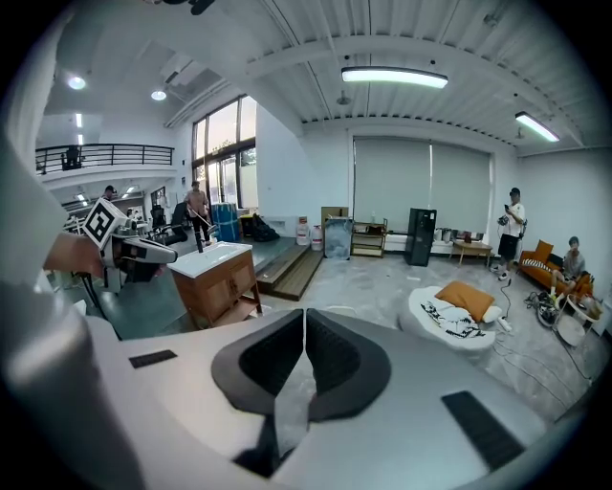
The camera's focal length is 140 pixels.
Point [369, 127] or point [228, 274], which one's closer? point [228, 274]
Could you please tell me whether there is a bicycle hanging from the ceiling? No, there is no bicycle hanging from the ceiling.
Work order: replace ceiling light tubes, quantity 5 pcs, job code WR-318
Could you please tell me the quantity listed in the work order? 5 pcs
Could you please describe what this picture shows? A wide fisheye view from a gripper shows a bright, high-ceilinged room with a few people, a wooden cabinet topped with a white sink, a white bean bag with an orange cushion, and various items along the walls.
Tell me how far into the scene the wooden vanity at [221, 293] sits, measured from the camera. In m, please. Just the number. 0.93
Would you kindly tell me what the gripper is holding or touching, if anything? The gripper doesn't appear to be holding any clear object; a pale, translucent strip is visible between its dark jaws.
